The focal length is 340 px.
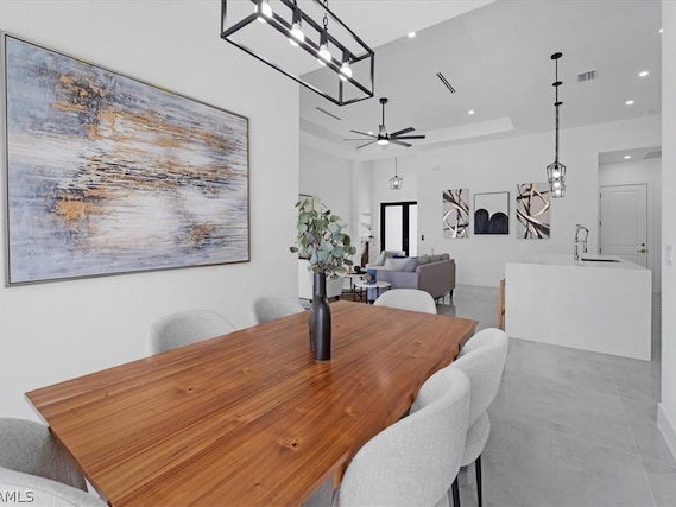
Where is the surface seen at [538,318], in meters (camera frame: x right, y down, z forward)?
(2.26, 0.74, 3.95)

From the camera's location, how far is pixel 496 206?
763 cm

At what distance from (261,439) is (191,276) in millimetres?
1980

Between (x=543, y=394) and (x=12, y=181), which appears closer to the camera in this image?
(x=12, y=181)

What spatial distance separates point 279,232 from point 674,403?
3.01 metres

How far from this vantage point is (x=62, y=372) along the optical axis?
75.1 inches

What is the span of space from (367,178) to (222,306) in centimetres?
832

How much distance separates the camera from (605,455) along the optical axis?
1940 millimetres

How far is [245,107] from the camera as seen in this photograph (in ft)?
9.77

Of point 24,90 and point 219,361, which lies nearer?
point 219,361

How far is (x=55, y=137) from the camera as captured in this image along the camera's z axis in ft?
5.99

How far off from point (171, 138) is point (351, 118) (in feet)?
16.4

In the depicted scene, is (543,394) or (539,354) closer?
(543,394)

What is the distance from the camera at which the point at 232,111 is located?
286 centimetres

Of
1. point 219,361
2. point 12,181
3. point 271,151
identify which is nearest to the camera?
point 219,361

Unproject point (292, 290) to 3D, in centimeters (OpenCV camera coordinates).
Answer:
(-46, 37, 348)

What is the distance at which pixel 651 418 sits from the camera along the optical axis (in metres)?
2.33

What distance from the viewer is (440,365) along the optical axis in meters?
1.37

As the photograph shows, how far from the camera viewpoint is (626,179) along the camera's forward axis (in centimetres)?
716

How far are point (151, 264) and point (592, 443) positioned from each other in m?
2.94

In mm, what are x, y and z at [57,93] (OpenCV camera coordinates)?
(-1533, -876, 1835)

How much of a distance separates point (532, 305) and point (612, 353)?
2.67ft

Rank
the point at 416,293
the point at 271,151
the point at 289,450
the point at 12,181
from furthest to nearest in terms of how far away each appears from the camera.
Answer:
the point at 271,151, the point at 416,293, the point at 12,181, the point at 289,450
